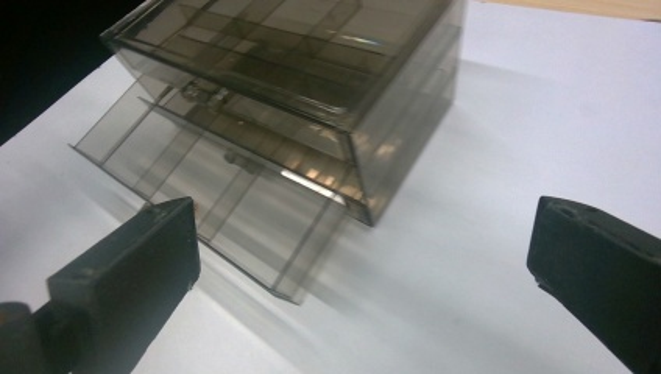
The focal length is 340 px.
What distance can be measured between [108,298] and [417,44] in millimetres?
174

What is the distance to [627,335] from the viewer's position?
6.4 centimetres

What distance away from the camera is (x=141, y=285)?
0.218 ft

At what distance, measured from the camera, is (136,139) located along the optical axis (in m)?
0.34

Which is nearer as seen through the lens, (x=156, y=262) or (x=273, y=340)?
(x=156, y=262)

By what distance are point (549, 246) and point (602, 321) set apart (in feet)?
0.06

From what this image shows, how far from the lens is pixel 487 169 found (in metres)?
0.25

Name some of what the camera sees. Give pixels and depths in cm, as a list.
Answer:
- box (312, 64): 22.7 cm

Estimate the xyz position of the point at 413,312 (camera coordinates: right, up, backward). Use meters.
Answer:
(0.051, -0.077, -0.206)

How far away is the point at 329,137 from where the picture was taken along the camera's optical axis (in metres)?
0.17

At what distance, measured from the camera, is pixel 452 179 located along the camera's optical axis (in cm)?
24.7

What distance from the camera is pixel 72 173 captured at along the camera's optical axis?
1.101 feet

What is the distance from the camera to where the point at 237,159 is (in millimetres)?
268

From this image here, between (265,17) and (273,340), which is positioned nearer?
(273,340)

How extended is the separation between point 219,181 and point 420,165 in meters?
0.17

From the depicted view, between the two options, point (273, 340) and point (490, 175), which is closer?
point (273, 340)

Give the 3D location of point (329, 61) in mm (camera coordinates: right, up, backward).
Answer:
(0, 83, -224)

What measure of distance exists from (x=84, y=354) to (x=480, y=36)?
0.36 metres
